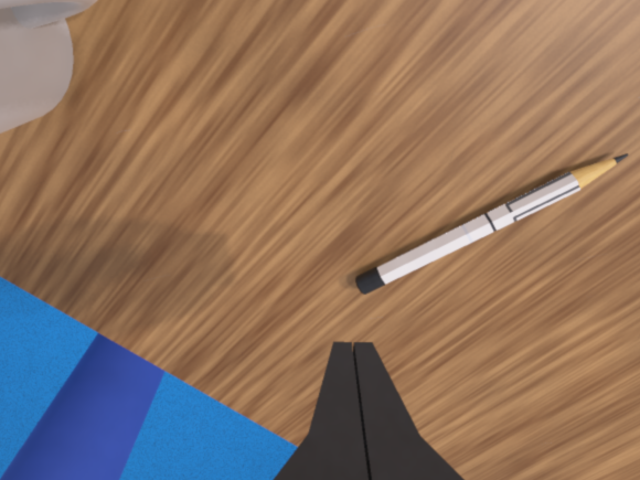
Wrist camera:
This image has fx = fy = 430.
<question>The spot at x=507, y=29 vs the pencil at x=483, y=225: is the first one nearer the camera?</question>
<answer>yes</answer>
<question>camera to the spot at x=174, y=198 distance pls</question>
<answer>194 mm</answer>
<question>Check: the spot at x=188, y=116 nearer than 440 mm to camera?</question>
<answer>yes</answer>
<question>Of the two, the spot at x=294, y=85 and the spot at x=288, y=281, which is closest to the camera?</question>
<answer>the spot at x=294, y=85</answer>
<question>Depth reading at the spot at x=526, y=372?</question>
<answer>247 mm</answer>
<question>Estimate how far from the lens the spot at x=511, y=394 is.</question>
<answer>256 mm</answer>
